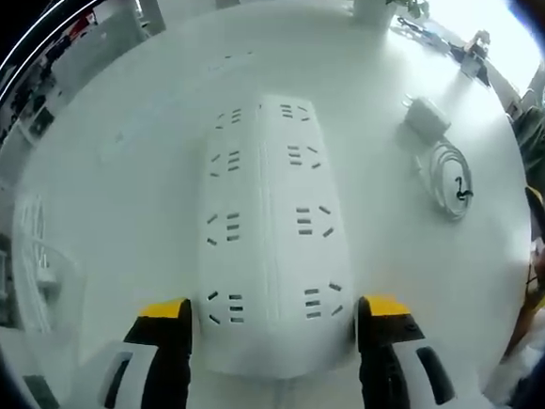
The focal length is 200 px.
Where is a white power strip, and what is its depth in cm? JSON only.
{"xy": [271, 227], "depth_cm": 10.4}
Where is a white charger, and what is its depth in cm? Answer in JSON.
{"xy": [428, 117], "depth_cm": 14.2}
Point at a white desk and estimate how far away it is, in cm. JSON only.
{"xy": [130, 170], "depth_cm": 16.7}
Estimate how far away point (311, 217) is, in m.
0.11
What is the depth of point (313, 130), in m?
0.14
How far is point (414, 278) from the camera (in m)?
0.12
